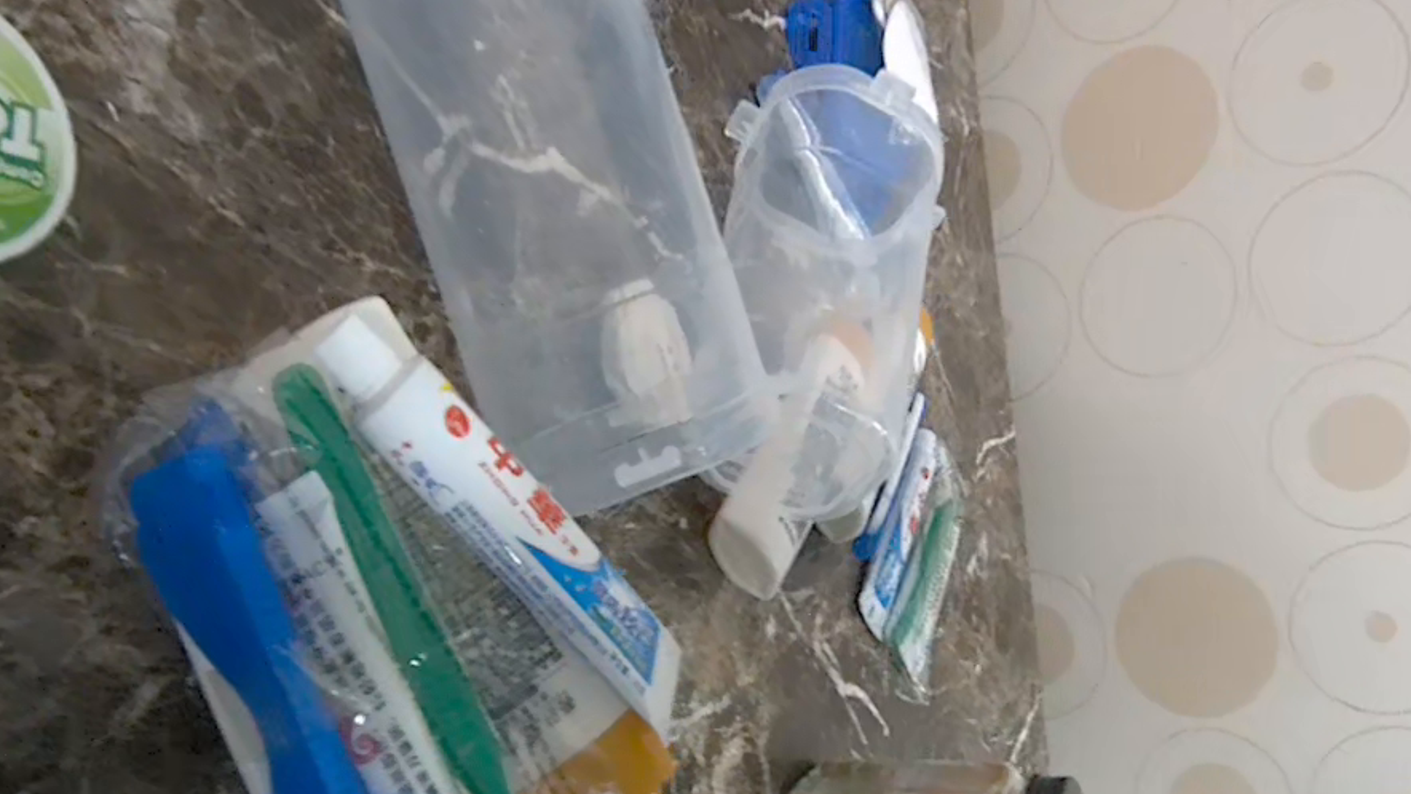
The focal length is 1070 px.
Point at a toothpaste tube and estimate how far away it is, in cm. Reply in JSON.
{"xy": [422, 427], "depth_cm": 20.6}
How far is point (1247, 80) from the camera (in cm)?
72.4
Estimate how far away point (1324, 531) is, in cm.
71.0
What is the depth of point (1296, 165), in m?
0.712
